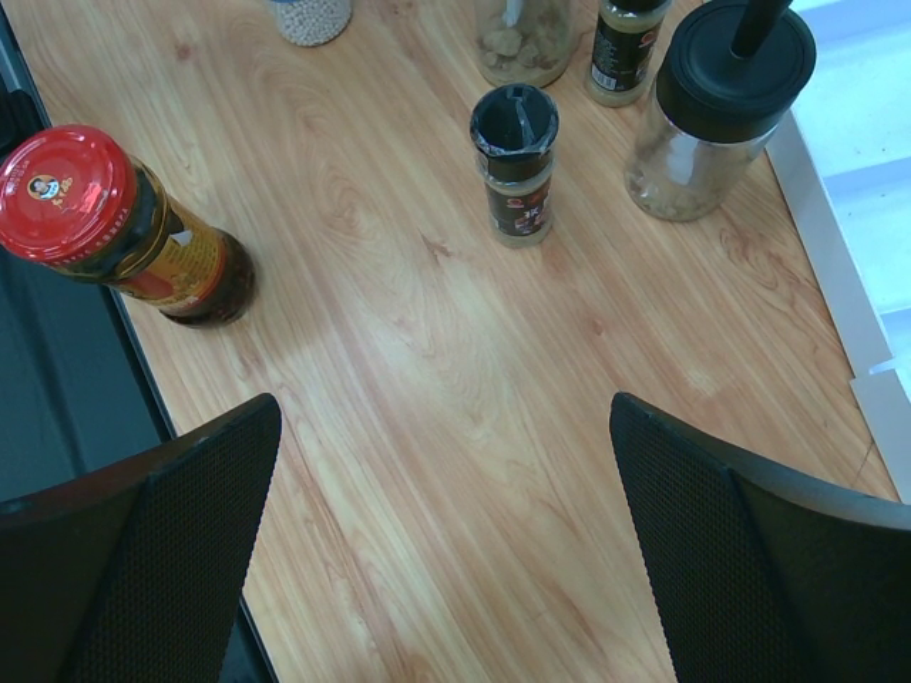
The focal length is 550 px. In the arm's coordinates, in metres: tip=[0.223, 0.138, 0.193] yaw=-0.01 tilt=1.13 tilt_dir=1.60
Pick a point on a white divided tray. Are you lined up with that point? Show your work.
White divided tray: at (840, 150)
Where the gripper would land if it went straight down: (479, 453)
Error right in the picture: about 0.224 m
Error up in the picture: about 0.177 m
Picture right, in the arm's axes = (cos(yaw), sin(yaw)) = (cos(-0.01), sin(-0.01)) = (1.000, -0.010)
Picture up, in the arm's axes = (-sin(yaw), cos(yaw)) = (0.010, 1.000)
Move = error right * picture right + error up * picture up = 0.224 * (1.000, -0.010) + 0.177 * (0.010, 1.000) = (0.226, 0.175) m
Target = tip + move = (0.223, 0.138) + (0.226, 0.175) = (0.449, 0.313) m
Length of the move = sqrt(0.226^2 + 0.175^2) = 0.286 m
Lined up (within 0.02 m)? 0.286 >= 0.02, so no
